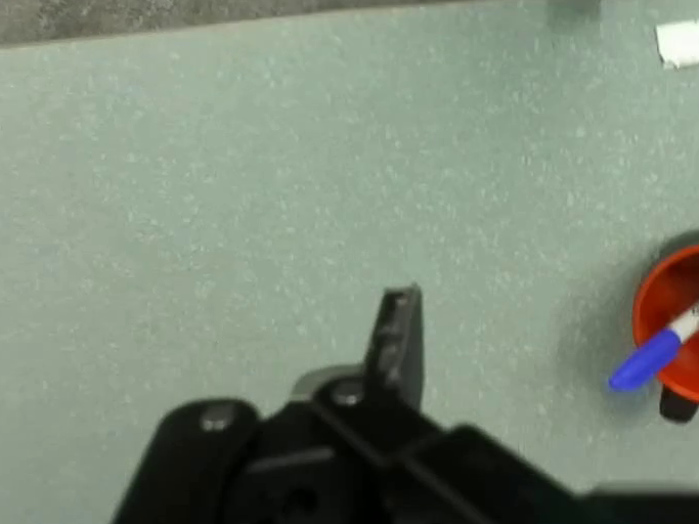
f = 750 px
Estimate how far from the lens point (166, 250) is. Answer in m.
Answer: It's 0.59m away.
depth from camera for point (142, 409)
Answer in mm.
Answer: Maybe 634mm.
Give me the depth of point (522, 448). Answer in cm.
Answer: Roughly 52cm from the viewpoint.
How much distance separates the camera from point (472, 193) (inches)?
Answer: It's 19in away.
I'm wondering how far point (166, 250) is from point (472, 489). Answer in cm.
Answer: Around 52cm.
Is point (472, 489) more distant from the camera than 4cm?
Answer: Yes.
